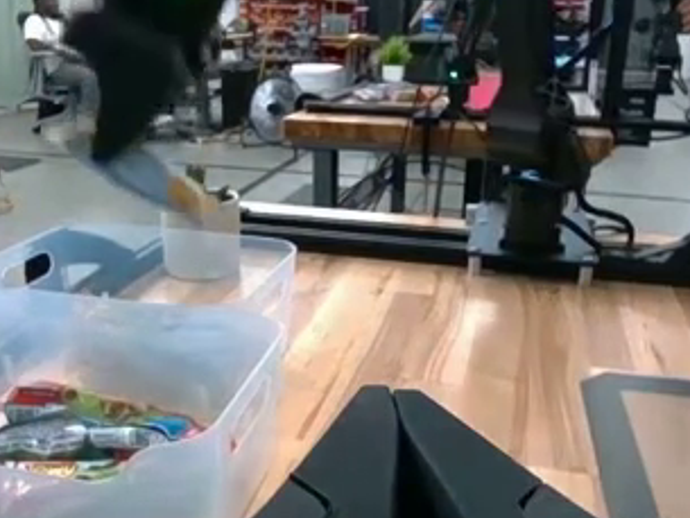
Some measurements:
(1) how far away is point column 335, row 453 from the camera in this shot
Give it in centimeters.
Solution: 7.8 centimeters
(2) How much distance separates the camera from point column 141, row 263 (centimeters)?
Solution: 70.1 centimeters
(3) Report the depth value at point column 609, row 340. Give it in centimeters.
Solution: 59.7 centimeters
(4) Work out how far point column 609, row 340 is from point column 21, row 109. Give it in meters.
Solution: 5.009 meters
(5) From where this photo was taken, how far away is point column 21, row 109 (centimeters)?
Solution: 488.3 centimeters
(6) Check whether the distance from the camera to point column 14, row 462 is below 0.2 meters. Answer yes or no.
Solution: No
